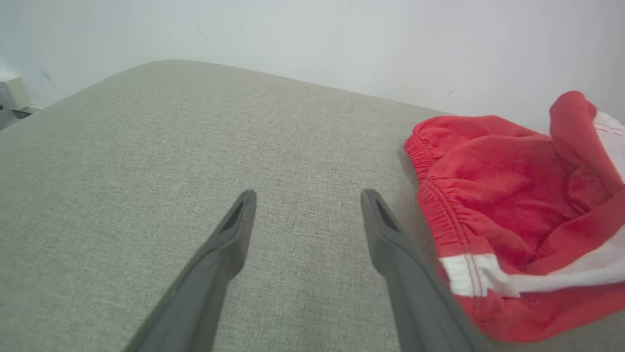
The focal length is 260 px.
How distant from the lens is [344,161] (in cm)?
25.5

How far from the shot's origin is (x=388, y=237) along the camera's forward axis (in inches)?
3.25

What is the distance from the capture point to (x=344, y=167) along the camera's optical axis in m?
0.248

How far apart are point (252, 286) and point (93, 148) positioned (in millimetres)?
198

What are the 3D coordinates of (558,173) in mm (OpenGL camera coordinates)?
(195, 3, -197)

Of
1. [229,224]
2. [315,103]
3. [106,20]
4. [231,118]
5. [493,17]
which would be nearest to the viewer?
[229,224]

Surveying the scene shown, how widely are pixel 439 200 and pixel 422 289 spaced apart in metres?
0.126

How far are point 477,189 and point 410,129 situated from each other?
0.558 ft

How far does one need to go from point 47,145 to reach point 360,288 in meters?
0.298

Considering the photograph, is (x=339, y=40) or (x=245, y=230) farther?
(x=339, y=40)

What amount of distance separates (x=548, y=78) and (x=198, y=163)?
0.750 meters

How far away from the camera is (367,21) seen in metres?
0.547

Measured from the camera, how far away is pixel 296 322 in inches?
5.73

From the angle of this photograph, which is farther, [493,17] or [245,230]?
[493,17]

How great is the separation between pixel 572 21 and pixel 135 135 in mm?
799

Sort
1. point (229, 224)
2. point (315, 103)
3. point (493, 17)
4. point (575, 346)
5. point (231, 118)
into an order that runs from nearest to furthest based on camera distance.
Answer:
point (229, 224)
point (575, 346)
point (231, 118)
point (315, 103)
point (493, 17)

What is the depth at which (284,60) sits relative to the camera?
60.2 centimetres

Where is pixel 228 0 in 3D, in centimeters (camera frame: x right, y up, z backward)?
(-17.8, 37.1, -54.5)

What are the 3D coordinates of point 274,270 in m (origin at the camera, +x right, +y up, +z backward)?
(-0.024, -0.063, -0.165)

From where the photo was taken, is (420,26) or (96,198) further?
(420,26)

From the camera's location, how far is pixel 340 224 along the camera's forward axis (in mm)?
198

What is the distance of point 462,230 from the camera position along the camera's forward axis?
0.153 meters

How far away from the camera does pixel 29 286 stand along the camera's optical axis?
131 millimetres
